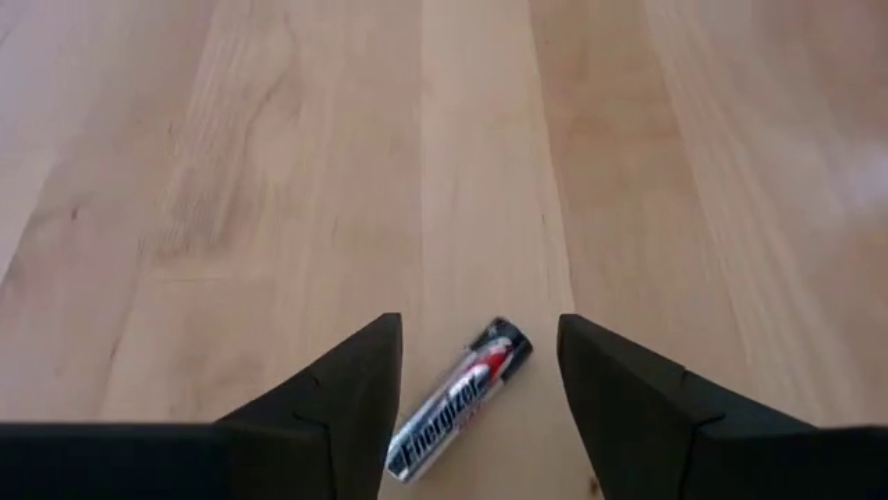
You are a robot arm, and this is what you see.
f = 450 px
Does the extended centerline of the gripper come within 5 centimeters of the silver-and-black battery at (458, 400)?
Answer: yes
